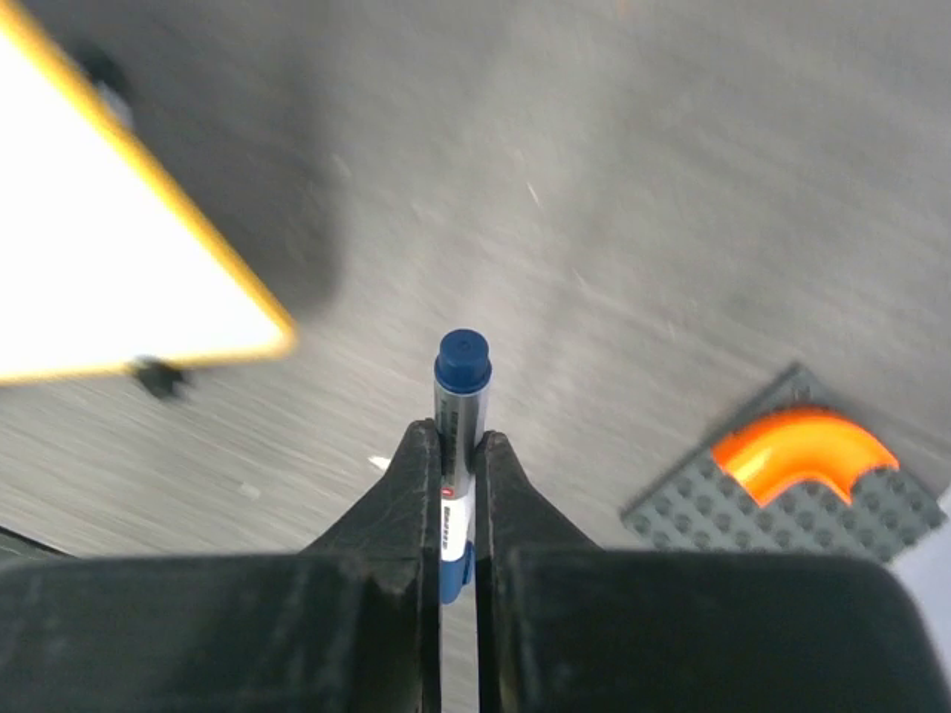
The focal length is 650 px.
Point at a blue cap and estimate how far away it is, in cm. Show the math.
Location: (464, 370)
Edge pixels: (462, 329), (462, 392)
Size in pixels = 392 - 329 = 63 px
Actual size ≈ 1.1 cm
Depth = focal length * actual size / size in pixels = 650 * 1.1 / 63 = 11.3 cm
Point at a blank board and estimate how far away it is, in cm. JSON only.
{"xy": [49, 268], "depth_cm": 24.3}
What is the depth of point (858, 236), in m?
0.322
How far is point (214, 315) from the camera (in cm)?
27.7
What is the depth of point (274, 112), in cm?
32.0
